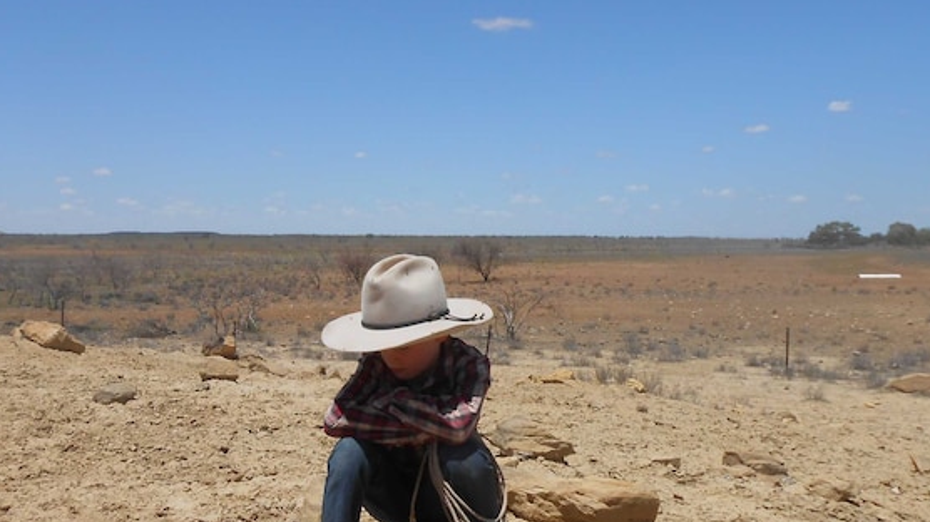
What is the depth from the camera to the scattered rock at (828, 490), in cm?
408.2
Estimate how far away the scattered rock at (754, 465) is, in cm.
465.2
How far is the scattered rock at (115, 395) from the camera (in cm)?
524.6
